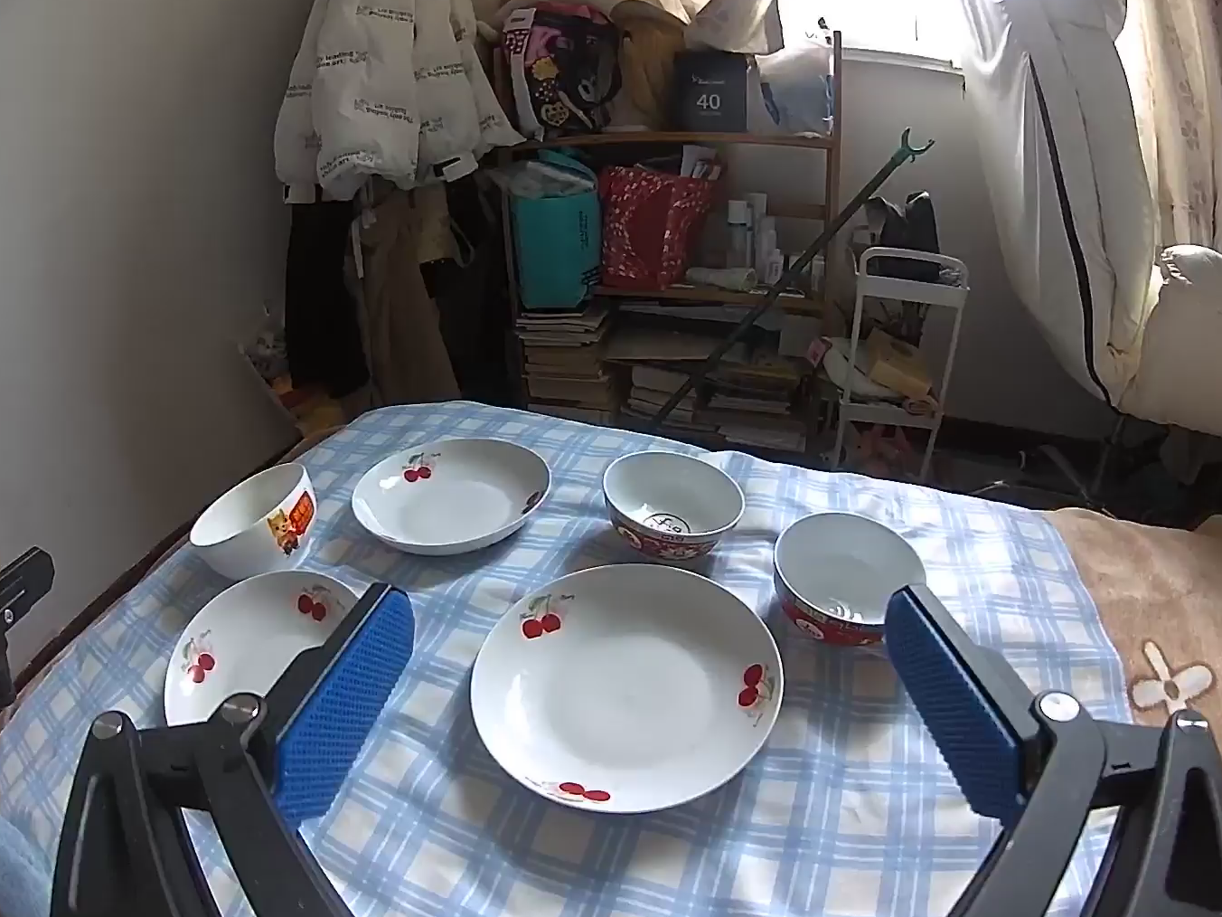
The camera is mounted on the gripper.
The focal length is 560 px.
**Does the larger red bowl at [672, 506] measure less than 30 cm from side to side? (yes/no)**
Yes

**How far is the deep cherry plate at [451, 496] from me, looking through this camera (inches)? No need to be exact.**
20 in

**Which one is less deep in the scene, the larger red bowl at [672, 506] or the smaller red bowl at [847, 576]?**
The smaller red bowl

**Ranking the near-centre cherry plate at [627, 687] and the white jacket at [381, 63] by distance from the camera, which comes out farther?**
The white jacket

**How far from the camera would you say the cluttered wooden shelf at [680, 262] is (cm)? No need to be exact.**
112 cm

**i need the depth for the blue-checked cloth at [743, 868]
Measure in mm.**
220 mm

